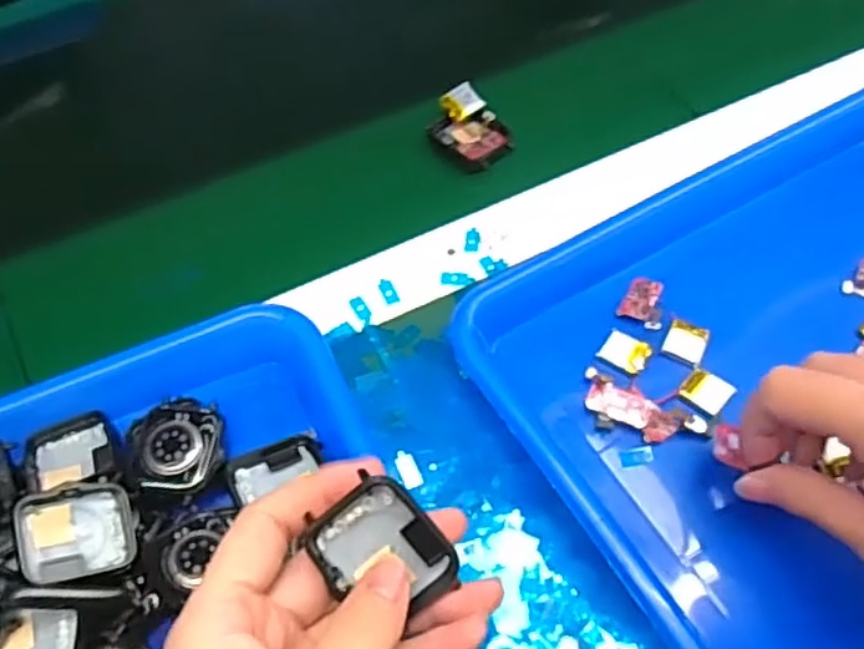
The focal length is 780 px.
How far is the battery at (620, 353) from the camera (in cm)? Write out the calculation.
Endpoints: (604, 341), (647, 365)
Physical size ≈ 2.4 cm
Size in pixels = √((647 − 604)² + (365 − 341)²) = 49 px
Distance = focal length × physical size / size in pixels = 780 × 2.4 / 49 = 38.2 cm
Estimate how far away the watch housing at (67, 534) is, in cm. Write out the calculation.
Endpoints: (14, 535), (136, 535)
Physical size ≈ 4.9 cm
Size in pixels = 136 − 14 = 122 px
Distance = focal length × physical size / size in pixels = 780 × 4.9 / 122 = 31.3 cm
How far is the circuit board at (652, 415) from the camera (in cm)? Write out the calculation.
Endpoints: (589, 381), (706, 431)
Physical size ≈ 6.0 cm
Size in pixels = √((706 − 589)² + (431 − 381)²) = 127 px
Distance = focal length × physical size / size in pixels = 780 × 6.0 / 127 = 36.9 cm
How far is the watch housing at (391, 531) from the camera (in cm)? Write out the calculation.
Endpoints: (337, 502), (430, 607)
Physical size ≈ 4.6 cm
Size in pixels = √((430 − 337)² + (607 − 502)²) = 140 px
Distance = focal length × physical size / size in pixels = 780 × 4.6 / 140 = 25.6 cm
